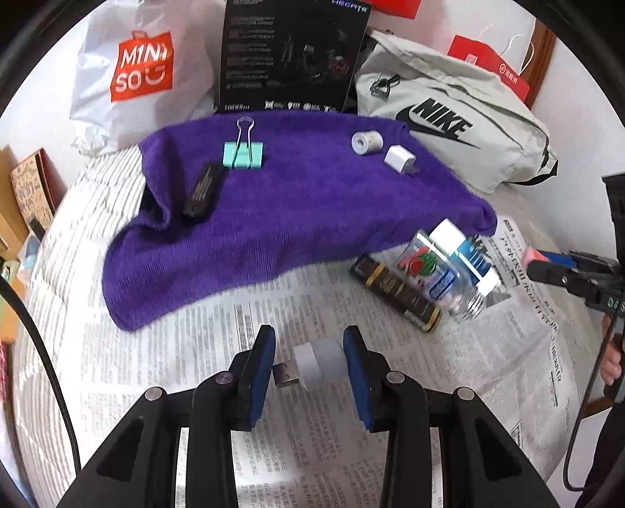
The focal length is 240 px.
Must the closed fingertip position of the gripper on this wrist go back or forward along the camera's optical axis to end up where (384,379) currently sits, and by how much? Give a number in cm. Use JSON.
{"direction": "back", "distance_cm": 5.5}

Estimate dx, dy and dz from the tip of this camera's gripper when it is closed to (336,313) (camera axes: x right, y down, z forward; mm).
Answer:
(19, -6, 31)

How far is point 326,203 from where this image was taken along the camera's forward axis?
0.213 meters

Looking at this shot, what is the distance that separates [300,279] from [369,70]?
38.1 cm

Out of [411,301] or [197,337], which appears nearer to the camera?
[197,337]

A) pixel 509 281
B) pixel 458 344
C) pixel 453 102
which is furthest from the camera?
pixel 453 102

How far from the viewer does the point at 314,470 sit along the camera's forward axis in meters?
0.099

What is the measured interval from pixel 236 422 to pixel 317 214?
173mm

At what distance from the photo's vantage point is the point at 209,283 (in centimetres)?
14.5

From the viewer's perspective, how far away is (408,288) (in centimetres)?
16.9

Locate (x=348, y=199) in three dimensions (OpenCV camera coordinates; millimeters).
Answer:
(38, -70, 222)

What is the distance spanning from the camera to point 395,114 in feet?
1.025

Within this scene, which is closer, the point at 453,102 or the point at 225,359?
the point at 225,359

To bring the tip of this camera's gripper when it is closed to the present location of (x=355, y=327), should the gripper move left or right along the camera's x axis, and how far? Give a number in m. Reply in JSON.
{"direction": "right", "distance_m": 0.023}

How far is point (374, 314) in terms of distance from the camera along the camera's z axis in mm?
165

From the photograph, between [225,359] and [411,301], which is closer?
[225,359]

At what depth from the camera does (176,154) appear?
0.697 ft

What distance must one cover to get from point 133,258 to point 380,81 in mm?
424

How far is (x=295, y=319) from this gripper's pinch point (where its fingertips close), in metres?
0.026

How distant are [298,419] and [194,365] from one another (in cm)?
6.9

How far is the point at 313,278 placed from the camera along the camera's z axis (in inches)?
6.84

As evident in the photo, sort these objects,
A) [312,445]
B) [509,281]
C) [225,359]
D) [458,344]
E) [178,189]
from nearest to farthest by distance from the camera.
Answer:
[312,445] → [225,359] → [458,344] → [178,189] → [509,281]

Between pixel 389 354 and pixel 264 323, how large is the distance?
8.6cm

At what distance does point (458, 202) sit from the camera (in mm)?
233

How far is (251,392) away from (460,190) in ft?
0.958

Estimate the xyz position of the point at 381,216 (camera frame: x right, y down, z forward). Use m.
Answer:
(0.053, -0.040, 0.166)

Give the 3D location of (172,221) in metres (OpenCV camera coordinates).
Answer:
(-0.103, -0.038, 0.158)
